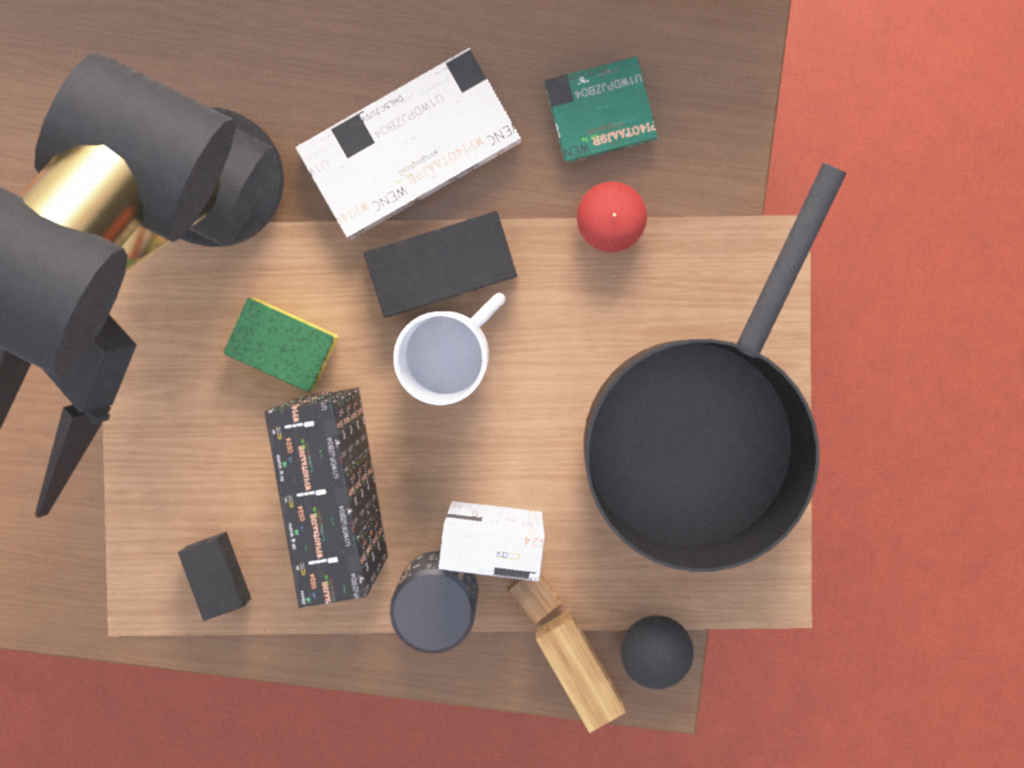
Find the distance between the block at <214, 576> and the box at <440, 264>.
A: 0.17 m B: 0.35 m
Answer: B
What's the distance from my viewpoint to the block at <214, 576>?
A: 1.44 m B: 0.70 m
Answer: A
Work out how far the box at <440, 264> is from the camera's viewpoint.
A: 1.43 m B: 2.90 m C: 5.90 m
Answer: A
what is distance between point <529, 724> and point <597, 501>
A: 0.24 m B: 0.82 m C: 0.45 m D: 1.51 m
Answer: B
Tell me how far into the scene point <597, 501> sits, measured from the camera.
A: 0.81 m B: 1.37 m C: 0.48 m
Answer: B
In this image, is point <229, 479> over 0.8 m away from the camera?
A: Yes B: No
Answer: A
